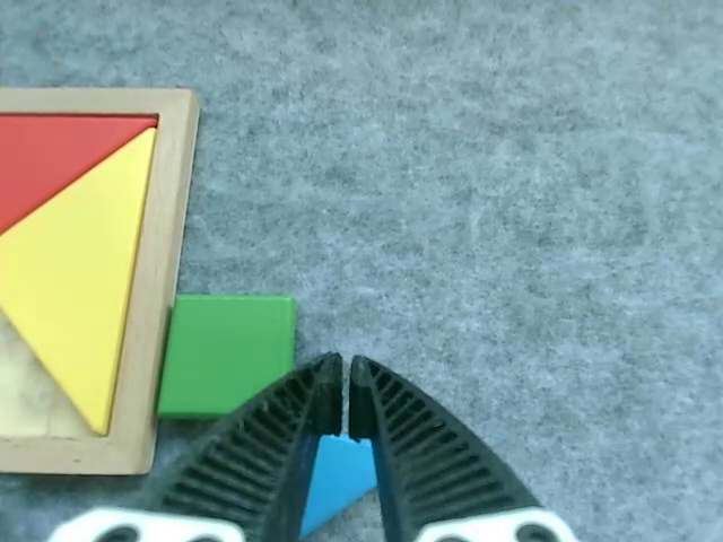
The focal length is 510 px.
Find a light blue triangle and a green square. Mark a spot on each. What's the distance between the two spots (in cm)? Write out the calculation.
Light blue triangle: pixel (345, 474), depth ≈ 13.6 cm
Green square: pixel (229, 347), depth ≈ 14.5 cm
Difference across the image ≈ 4.7 cm
Depth difference = 14.5 - 13.6 = 0.9 cm
Total distance = √(difference across the image² + depth difference²) = √(4.7² + 0.9²) = 4.8 cm
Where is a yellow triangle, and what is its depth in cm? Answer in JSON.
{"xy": [66, 256], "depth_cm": 15.2}
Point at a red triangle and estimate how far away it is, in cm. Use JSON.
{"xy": [46, 151], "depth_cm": 16.2}
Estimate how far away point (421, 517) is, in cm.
7.8
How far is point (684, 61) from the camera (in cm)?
18.5
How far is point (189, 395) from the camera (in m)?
0.141
